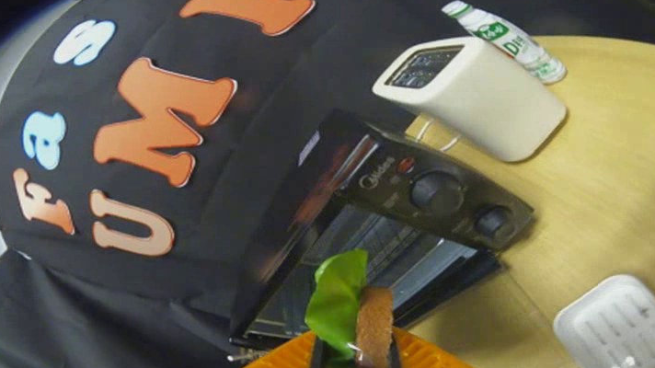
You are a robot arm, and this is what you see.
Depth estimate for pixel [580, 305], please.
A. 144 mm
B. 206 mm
A. 144 mm
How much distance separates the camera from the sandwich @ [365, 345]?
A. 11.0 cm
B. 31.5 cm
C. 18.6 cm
A. 11.0 cm
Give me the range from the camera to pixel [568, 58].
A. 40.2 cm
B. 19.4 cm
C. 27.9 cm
C. 27.9 cm
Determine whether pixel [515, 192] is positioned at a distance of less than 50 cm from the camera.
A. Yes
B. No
A. Yes
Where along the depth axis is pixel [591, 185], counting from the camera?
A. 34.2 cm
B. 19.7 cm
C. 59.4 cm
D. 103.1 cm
B. 19.7 cm
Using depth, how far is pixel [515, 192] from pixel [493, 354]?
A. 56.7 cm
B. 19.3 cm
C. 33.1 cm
B. 19.3 cm
